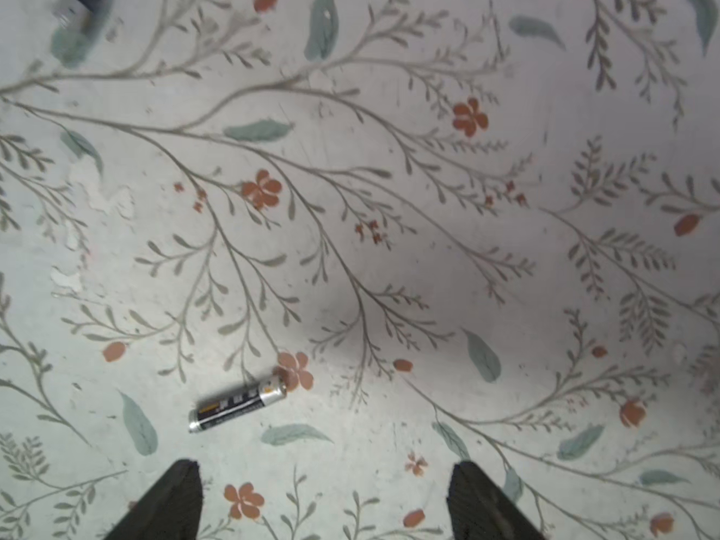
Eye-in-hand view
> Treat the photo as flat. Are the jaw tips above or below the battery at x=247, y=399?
below
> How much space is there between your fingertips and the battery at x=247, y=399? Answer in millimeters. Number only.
73
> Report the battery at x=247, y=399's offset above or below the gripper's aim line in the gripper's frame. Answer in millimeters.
down by 30
